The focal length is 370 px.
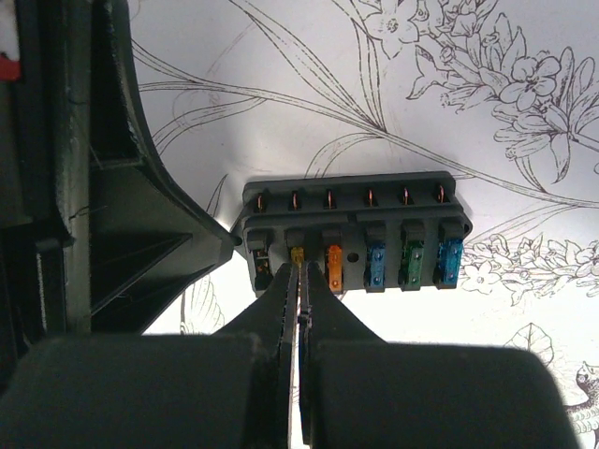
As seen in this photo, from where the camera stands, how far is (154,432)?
0.029m

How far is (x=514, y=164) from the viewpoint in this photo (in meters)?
0.163

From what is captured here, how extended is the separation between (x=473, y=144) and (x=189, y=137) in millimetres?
124

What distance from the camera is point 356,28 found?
0.459ft

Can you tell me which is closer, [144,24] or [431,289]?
[144,24]

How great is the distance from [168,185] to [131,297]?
44 millimetres

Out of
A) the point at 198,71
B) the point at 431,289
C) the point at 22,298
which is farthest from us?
the point at 431,289

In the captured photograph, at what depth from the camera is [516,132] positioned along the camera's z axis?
6.17 inches

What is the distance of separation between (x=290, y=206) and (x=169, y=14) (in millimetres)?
88

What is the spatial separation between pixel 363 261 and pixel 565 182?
102 mm

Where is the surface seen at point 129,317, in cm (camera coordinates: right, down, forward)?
(-5.8, 3.0, 12.2)

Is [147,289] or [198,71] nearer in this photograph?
[147,289]

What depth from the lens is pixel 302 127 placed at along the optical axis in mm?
158

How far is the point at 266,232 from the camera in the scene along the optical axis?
15.0 cm

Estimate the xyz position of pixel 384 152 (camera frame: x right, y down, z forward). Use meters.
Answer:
(0.036, -0.033, 0.162)

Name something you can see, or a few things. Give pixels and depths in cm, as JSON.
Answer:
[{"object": "yellow fuse", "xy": [298, 253], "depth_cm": 15.0}, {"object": "fuse box", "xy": [354, 235], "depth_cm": 15.0}]

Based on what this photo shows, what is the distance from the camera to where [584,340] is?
211 mm

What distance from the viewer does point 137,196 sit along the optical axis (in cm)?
10.3
